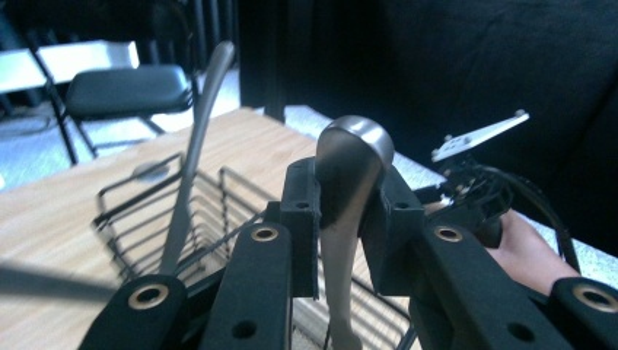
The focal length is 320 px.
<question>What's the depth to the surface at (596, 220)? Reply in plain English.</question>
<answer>Roughly 0.957 metres.</answer>
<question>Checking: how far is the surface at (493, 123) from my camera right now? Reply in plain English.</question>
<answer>1.053 metres from the camera.</answer>
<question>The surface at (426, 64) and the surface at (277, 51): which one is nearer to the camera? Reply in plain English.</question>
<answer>The surface at (426, 64).</answer>
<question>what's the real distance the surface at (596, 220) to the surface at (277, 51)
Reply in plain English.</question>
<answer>approx 1.300 metres</answer>
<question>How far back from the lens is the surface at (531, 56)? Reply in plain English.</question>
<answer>0.923 metres from the camera.</answer>
